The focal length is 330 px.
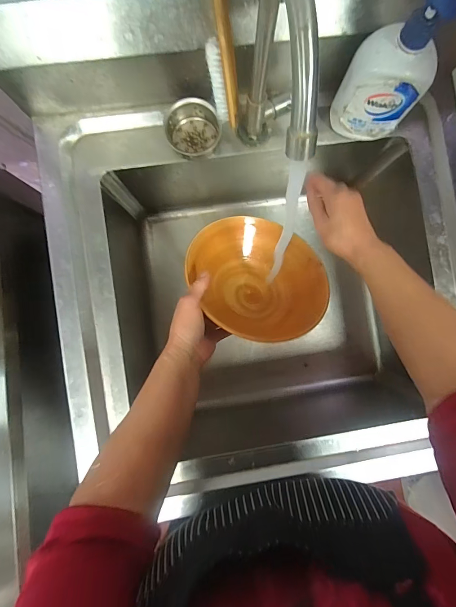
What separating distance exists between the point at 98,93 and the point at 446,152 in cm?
47.6

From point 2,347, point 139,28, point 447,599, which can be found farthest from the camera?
point 2,347

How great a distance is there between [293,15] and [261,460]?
1.526 feet

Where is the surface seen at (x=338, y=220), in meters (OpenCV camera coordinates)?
(0.132, -0.098, 0.378)

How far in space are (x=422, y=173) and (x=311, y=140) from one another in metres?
0.321

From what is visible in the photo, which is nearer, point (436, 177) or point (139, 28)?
point (139, 28)

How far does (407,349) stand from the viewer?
343 millimetres

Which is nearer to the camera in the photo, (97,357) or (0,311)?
(97,357)

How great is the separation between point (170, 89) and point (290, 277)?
1.009 ft

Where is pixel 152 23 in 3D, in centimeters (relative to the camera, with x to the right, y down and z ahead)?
(-7.7, -29.4, 33.6)

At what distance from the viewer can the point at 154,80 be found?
1.338 ft

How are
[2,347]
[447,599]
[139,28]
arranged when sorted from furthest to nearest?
[2,347], [139,28], [447,599]

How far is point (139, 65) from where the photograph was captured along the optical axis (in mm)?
385

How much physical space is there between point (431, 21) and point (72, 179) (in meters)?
0.439

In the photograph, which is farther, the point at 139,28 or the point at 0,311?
the point at 0,311

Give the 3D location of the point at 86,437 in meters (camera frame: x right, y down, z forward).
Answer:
(-0.182, 0.173, 0.444)

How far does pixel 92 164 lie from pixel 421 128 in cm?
47.1

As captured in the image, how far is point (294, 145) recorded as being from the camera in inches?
9.10

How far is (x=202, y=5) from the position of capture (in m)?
0.329

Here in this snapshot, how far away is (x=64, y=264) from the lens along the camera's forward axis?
44.0cm

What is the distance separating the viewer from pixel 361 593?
194 millimetres

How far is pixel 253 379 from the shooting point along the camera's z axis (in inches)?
26.14

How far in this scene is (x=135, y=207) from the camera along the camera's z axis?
0.575 meters
